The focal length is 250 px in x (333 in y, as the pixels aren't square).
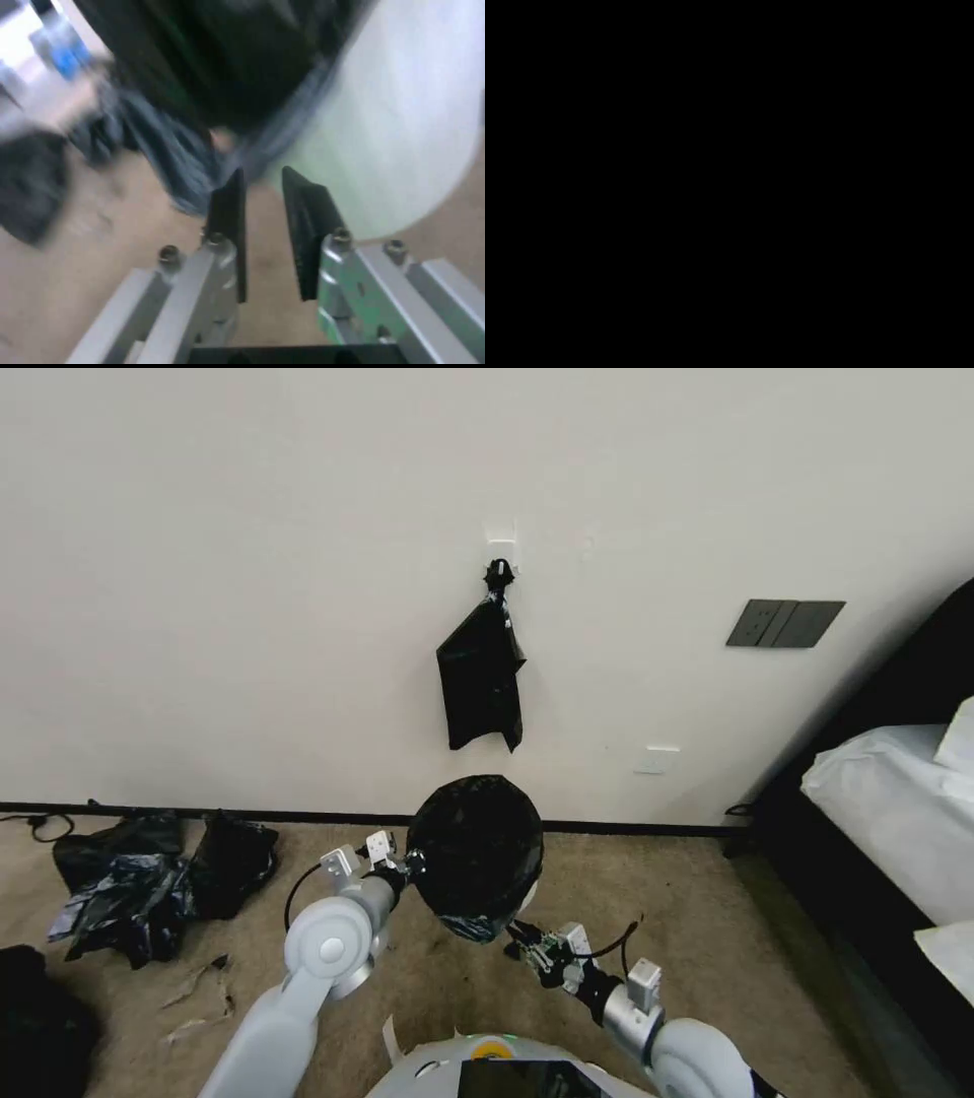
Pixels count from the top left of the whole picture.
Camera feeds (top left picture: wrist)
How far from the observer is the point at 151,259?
22.88 inches

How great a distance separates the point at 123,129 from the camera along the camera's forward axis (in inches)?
33.10

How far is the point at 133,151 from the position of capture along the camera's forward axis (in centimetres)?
86.3
